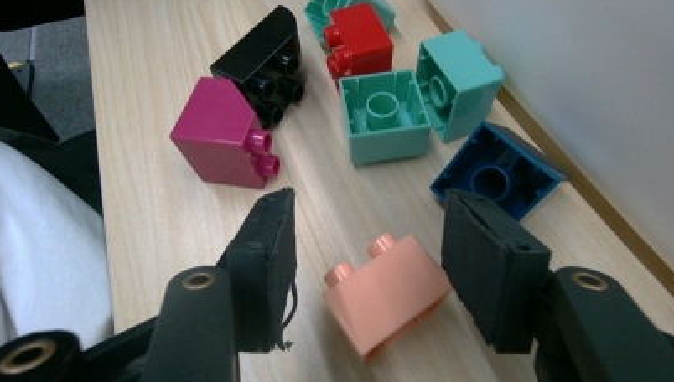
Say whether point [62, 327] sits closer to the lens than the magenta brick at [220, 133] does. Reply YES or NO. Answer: NO
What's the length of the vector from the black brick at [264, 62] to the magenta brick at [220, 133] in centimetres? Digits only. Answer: 3.8
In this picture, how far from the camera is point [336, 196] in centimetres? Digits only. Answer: 15.0
